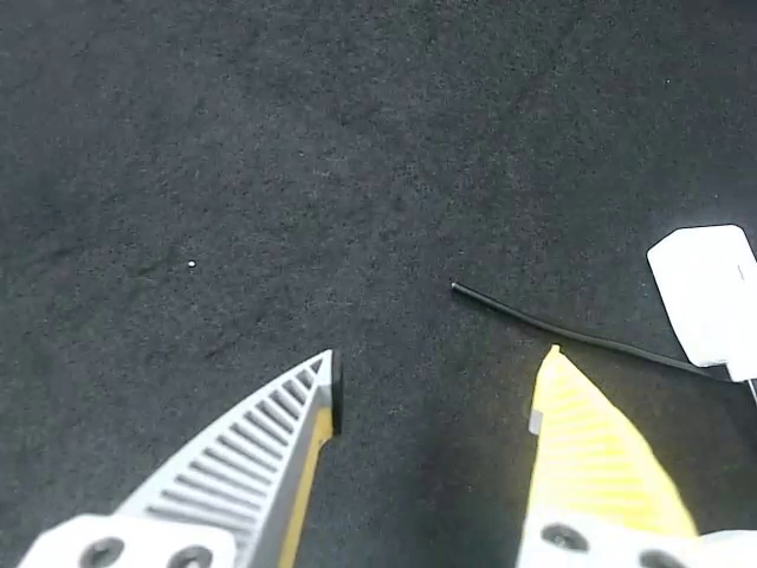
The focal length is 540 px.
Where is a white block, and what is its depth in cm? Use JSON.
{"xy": [705, 294], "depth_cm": 19.1}
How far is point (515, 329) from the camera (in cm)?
19.8
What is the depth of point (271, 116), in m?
0.225
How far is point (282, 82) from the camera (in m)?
0.232
